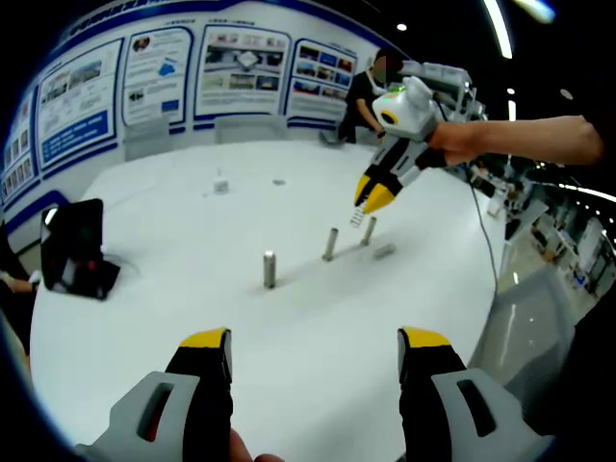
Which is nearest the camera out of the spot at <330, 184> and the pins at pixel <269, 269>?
The pins at pixel <269, 269>
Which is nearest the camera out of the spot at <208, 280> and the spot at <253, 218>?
The spot at <208, 280>
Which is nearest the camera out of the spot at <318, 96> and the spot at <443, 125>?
The spot at <443, 125>
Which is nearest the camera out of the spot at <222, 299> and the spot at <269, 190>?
The spot at <222, 299>
